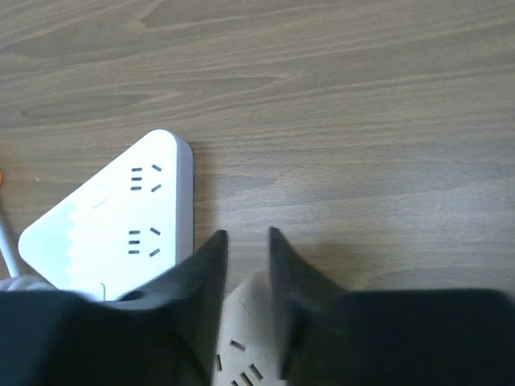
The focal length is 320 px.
**How much approach distance remains between the fingertips and the white triangular power strip at (x=121, y=231), in centimeters?**
3.4 cm.

**so is the white triangular power strip at (x=121, y=231) left of the tool tip or what
(yes/no)**
Yes.

